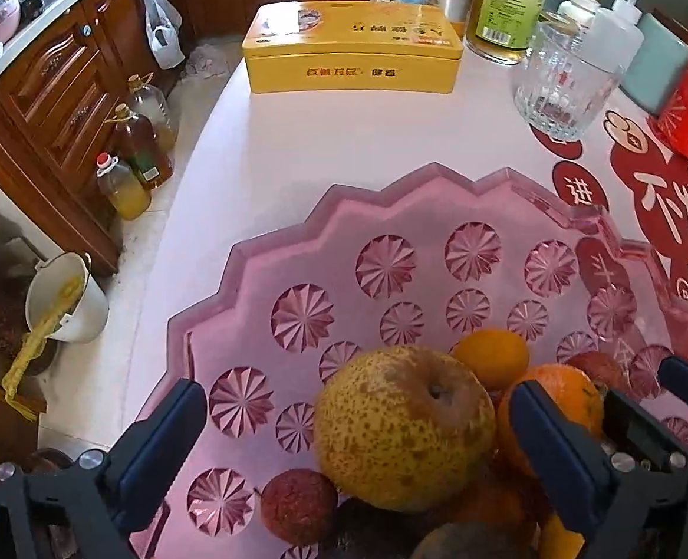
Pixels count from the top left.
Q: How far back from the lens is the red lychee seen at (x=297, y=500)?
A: I'd estimate 11.3 cm.
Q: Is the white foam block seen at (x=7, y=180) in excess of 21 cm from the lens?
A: I can't spot any white foam block.
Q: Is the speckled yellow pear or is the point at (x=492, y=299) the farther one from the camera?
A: The farther one is the point at (x=492, y=299).
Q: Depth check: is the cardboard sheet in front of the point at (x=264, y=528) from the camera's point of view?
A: This image doesn't seem to have a cardboard sheet in it.
